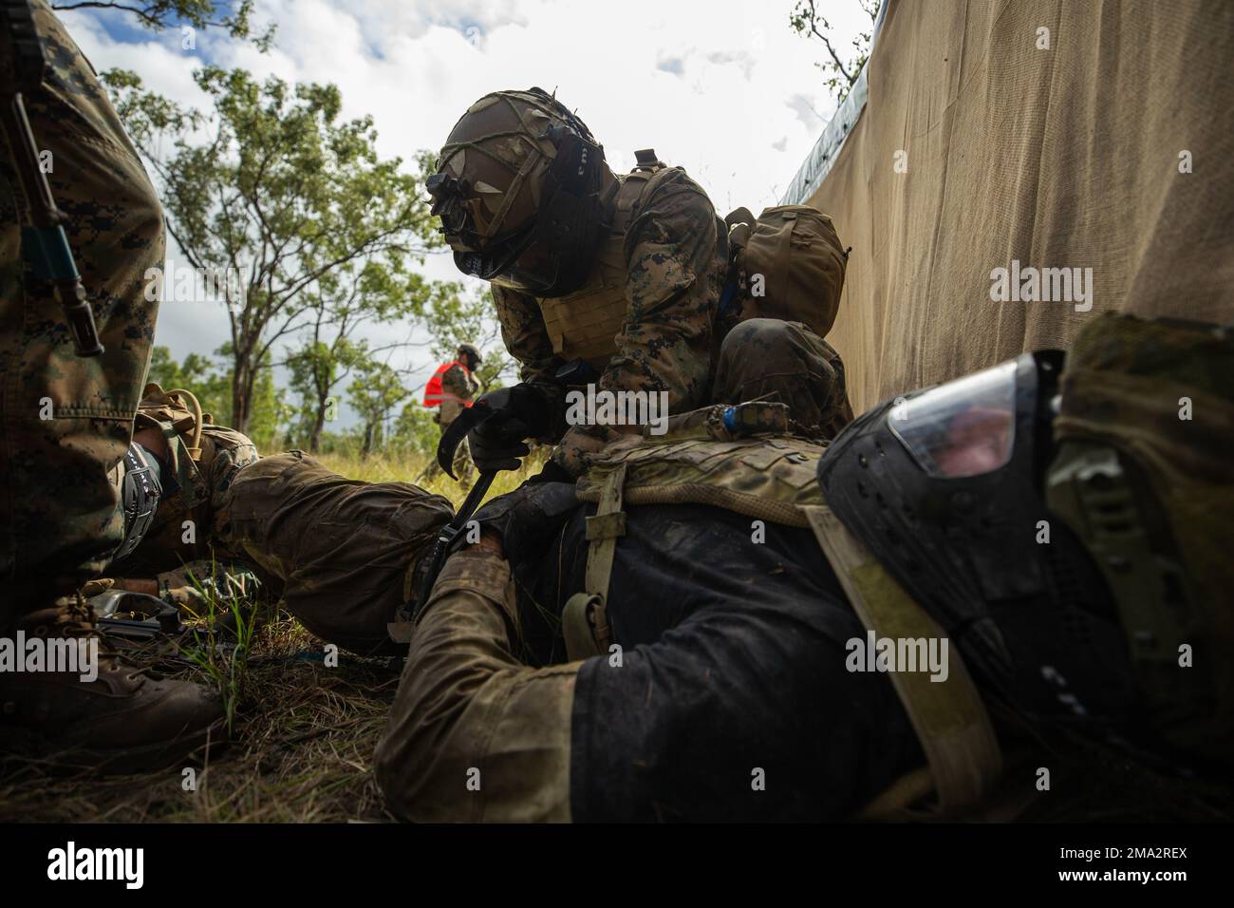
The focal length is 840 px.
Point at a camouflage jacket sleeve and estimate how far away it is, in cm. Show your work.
Location: (664, 309)
Opposite edges: (580, 472), (699, 188)
Span in the image = √((699 − 580)² + (472 − 188)²) = 308 px
Actual span ≈ 43.1 cm
Distance = focal length × actual span / span in the image = 840 × 43.1 / 308 = 117.5 cm
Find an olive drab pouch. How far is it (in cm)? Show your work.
Location: (785, 266)
Opposite edges: (732, 213), (834, 320)
Span in the image = √((834 − 732)² + (320 − 213)²) = 148 px
Actual span ≈ 22.7 cm
Distance = focal length × actual span / span in the image = 840 × 22.7 / 148 = 128.8 cm
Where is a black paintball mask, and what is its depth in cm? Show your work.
Location: (988, 537)
Opposite edges: (907, 395), (1107, 736)
Span in the image = √((1107 − 907)² + (736 − 395)²) = 395 px
Actual span ≈ 26.1 cm
Distance = focal length × actual span / span in the image = 840 × 26.1 / 395 = 55.5 cm
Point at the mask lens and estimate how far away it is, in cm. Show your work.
Location: (961, 424)
Opposite edges: (906, 447), (1015, 401)
Span in the image = √((1015 − 906)² + (447 − 401)²) = 118 px
Actual span ≈ 8.1 cm
Distance = focal length × actual span / span in the image = 840 × 8.1 / 118 = 57.7 cm
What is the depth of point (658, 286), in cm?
116.0
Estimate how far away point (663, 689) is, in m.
0.60
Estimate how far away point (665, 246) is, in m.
1.18
